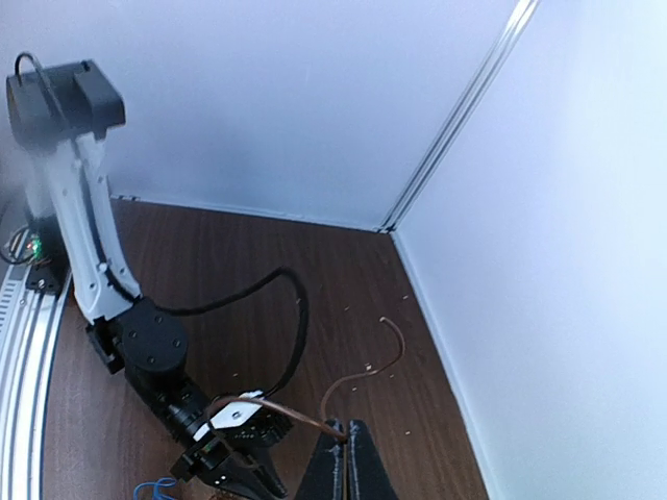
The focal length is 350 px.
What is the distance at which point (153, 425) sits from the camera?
39.8cm

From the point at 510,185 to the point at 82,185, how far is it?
657 millimetres

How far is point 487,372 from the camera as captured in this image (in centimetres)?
61.3

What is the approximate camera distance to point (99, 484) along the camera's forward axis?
1.009ft

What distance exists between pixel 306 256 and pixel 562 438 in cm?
59.9

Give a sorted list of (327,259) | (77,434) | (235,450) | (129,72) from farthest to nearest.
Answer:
(327,259)
(129,72)
(77,434)
(235,450)

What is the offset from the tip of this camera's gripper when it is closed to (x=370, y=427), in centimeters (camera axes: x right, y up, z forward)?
(5.0, -23.9, 43.4)

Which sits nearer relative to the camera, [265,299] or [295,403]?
[295,403]

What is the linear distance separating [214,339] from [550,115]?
694 mm

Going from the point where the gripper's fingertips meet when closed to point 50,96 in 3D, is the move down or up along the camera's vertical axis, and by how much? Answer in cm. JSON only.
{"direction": "up", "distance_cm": 17.7}

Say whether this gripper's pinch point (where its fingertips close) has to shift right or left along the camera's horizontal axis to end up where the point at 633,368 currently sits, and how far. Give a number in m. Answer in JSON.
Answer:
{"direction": "right", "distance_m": 0.414}

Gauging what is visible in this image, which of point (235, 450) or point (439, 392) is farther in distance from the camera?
point (439, 392)

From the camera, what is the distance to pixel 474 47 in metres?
0.616

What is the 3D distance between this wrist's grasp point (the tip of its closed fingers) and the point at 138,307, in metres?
0.250

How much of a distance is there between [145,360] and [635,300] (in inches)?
23.12

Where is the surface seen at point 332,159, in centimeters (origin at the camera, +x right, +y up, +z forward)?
(-1.3, 19.5, 77.0)

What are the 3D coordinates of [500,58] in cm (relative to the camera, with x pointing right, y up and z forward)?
(34.2, 39.8, 61.9)

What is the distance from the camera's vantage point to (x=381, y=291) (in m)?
0.756

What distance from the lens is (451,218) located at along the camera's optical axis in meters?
0.759

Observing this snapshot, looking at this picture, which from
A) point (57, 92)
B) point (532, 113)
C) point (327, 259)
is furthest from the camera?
point (327, 259)

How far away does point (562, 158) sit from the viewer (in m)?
0.506

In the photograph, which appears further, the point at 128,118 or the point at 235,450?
the point at 128,118

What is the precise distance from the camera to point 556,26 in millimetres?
492

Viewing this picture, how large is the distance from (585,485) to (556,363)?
8.56 inches

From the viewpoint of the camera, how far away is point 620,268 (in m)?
0.401

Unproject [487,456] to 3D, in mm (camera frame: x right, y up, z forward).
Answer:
(284, -399, 554)

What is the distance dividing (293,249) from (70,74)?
21.84 inches
